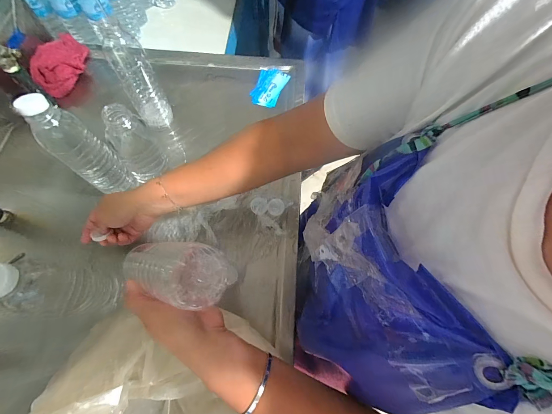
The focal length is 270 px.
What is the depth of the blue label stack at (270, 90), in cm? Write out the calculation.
Edge pixels: (277, 69), (260, 106)
True span ≈ 9.2 cm
Span in the image = sqrt((277 - 260)^2 + (106 - 69)^2) = 41 px
Depth = focal length * true span / span in the image = 270 * 9.2 / 41 = 60.6 cm
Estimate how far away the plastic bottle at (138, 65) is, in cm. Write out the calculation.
Edge pixels: (104, 18), (165, 127)
True span ≈ 22.2 cm
Span in the image = sqrt((165 - 104)^2 + (127 - 18)^2) = 125 px
Depth = focal length * true span / span in the image = 270 * 22.2 / 125 = 48.0 cm
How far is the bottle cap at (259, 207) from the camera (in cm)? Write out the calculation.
Edge pixels: (259, 196), (259, 215)
True span ≈ 3.4 cm
Span in the image = 215 - 196 = 19 px
Depth = focal length * true span / span in the image = 270 * 3.4 / 19 = 48.3 cm
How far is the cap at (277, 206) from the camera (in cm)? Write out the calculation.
Edge pixels: (276, 198), (276, 216)
True span ≈ 3.3 cm
Span in the image = 216 - 198 = 18 px
Depth = focal length * true span / span in the image = 270 * 3.3 / 18 = 49.5 cm
